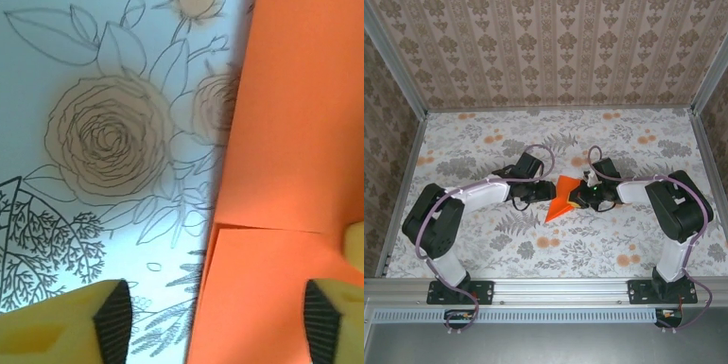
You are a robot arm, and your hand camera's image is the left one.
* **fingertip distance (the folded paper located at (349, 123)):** 9.5 cm
